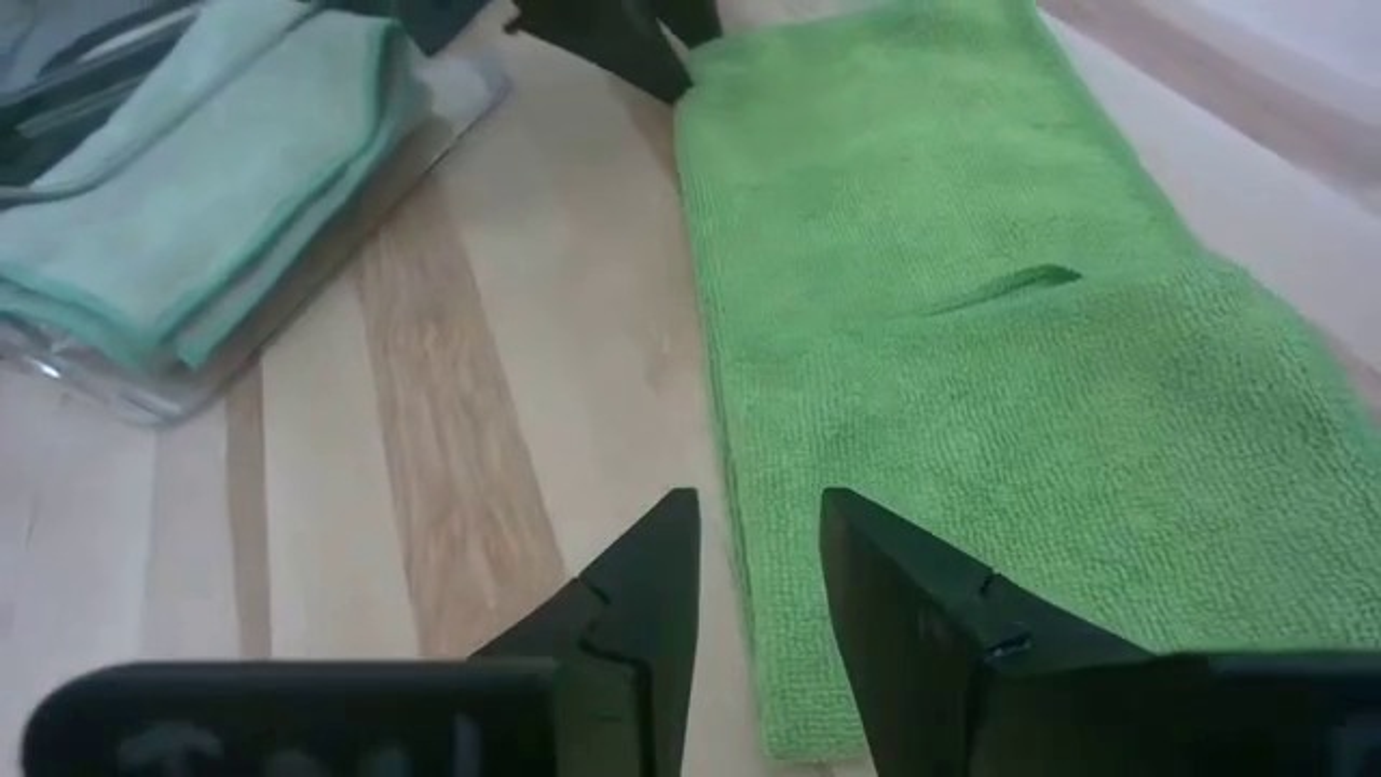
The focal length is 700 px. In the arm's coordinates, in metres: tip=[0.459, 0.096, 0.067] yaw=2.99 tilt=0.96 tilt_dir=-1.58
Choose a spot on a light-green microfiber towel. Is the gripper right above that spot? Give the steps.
Light-green microfiber towel: pixel (1000, 359)
Where the gripper would land: (794, 636)
Gap right in the picture ≈ 0.062 m
Gap up in the picture ≈ 0.070 m
Picture right, in the arm's axes = (cos(yaw), sin(yaw)) = (cos(2.99), sin(2.99)) = (-0.989, 0.151)
Picture up, in the arm's axes = (-sin(yaw), cos(yaw)) = (-0.151, -0.989)
Move = gap right × picture right + gap up × picture up = 0.062 × (-0.989, 0.151) + 0.070 × (-0.151, -0.989) = (-0.072, -0.060) m
Goal = tip + move = (0.459, 0.096) + (-0.072, -0.060) = (0.387, 0.036) m
Distance to move = √((-0.072)² + (-0.060)²) = 0.094 m
Lined up (within 0.02 m)? 0.094 ≥ 0.02, so no
